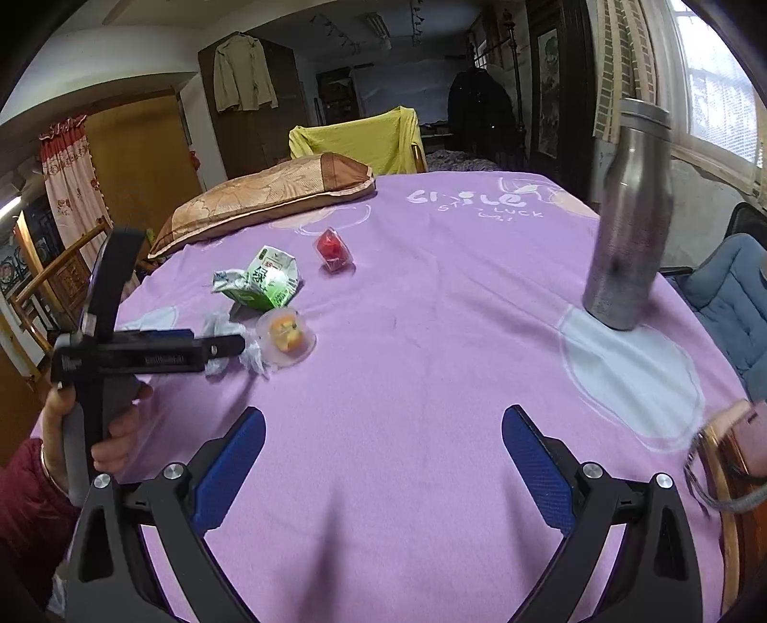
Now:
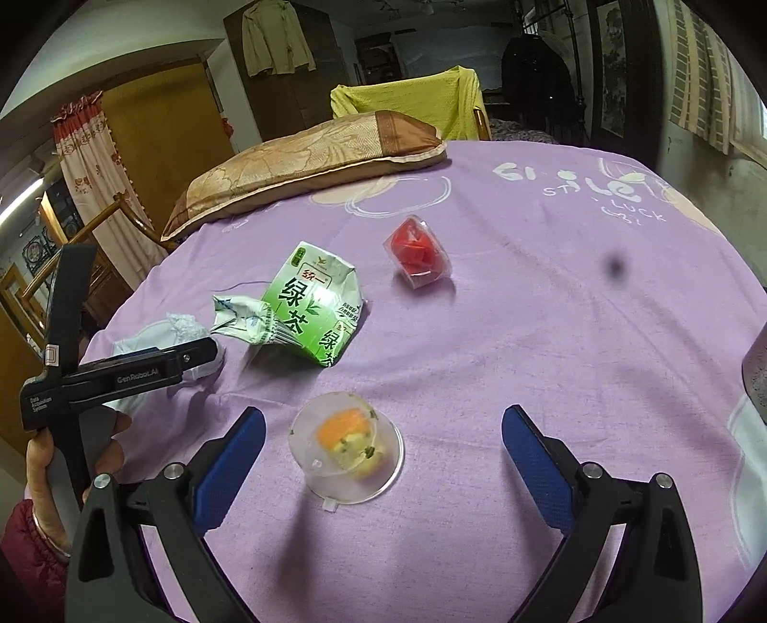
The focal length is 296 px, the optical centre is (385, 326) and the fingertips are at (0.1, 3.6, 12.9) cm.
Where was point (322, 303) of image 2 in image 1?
[276, 279]
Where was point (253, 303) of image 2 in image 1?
[239, 271]
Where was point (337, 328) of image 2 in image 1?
[285, 291]
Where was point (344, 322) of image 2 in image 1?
[288, 288]
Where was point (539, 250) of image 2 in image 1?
[416, 243]
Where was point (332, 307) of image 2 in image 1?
[282, 281]
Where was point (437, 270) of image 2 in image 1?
[343, 258]
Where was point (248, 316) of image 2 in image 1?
[236, 278]
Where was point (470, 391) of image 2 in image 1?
[351, 309]
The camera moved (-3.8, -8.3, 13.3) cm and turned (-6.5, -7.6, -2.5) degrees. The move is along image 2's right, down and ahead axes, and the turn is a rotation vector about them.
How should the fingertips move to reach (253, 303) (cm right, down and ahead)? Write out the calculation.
Same point in image 1: (239, 271)
Lens distortion: too large to triangulate
Depth ≈ 16.1 cm
Right of the camera ≈ -7.7 cm
Down from the camera ≈ -1.4 cm
Offset = (right, down, depth) − fingertips = (-7.7, -1.4, 16.1) − (0.1, 3.6, 12.9) = (-7.8, -5.0, 3.2) cm
Would closing now pinch that exact spot? no
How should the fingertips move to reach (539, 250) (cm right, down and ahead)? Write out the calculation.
Same point in image 1: (416, 243)
Lens distortion: too large to triangulate
Depth ≈ 22.3 cm
Right of the camera ≈ 13.2 cm
Down from the camera ≈ -6.5 cm
Offset = (right, down, depth) − fingertips = (13.2, -6.5, 22.3) − (0.1, 3.6, 12.9) = (13.1, -10.1, 9.4) cm
Would closing now pinch that exact spot? no
